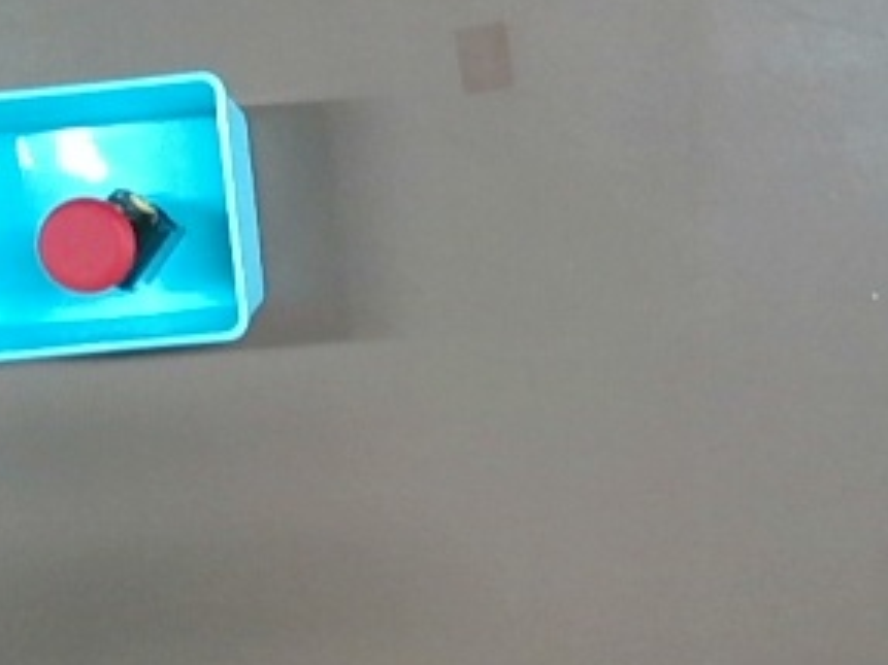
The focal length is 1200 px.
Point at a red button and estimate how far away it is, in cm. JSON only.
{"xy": [85, 233], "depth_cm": 47.2}
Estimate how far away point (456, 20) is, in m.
0.546
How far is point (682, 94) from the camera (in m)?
0.549
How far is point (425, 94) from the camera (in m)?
0.549
